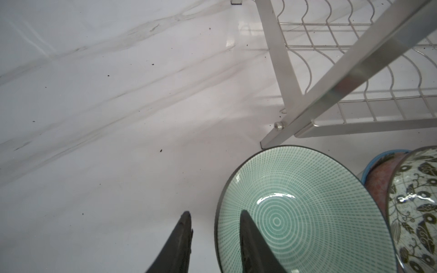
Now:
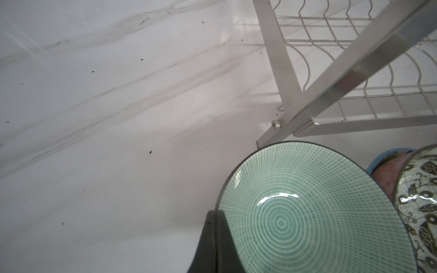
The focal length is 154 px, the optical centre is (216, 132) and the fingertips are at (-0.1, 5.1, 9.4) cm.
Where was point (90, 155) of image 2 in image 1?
[106, 153]
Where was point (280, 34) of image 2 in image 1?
[282, 39]
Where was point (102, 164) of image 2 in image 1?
[116, 161]
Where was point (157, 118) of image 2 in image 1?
[167, 119]
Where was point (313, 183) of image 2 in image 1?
[309, 186]
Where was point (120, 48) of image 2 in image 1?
[133, 53]
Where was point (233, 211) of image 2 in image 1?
[233, 206]
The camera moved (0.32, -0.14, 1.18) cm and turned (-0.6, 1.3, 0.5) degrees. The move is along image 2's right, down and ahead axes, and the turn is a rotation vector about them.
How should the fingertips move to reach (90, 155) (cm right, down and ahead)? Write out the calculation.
In image 1: (106, 153)
Lens distortion: small
With the camera's turn undone = (106, 153) rotated by (0.6, -1.3, -0.5) degrees = (101, 153)
Parallax in x = 101 − 90 = 11 px
Pixels from centre = 101 − 216 = -115 px
Depth = (focal length × move right − pixels from centre × move ahead) / parallax = (154 × 0.32 − (-115) × 1.18) / 11 = (49.28 − (-135.7)) / 11 = 184.98 / 11 = 16.8 cm
Right of the camera = (x − centre x) × depth / focal length = (90 − 216) × 16.8 / 154 = -13.7 cm
Down from the camera = (y − centre y) × depth / focal length = (155 − 132) × 16.8 / 154 = 2.5 cm
From the fingertips = (right, down, depth) − fingertips = (-13.7, 2.5, 16.8) − (-0.1, 5.1, 9.4) = (-13.6, -2.6, 7.4) cm
Would closing now pinch that exact spot? no
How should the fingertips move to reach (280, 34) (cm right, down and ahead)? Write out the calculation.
In image 1: (282, 39)
Lens distortion: small
With the camera's turn undone = (282, 39) rotated by (0.6, -1.3, -0.5) degrees = (277, 37)
Parallax in x = 277 − 280 = -3 px, too small to triangulate
Depth by eye ≈ 15.5 cm
Right of the camera ≈ 6.5 cm
Down from the camera ≈ -9.3 cm
From the fingertips = (right, down, depth) − fingertips = (6.5, -9.3, 15.5) − (-0.1, 5.1, 9.4) = (6.6, -14.4, 6.1) cm
Would closing now pinch that exact spot? no
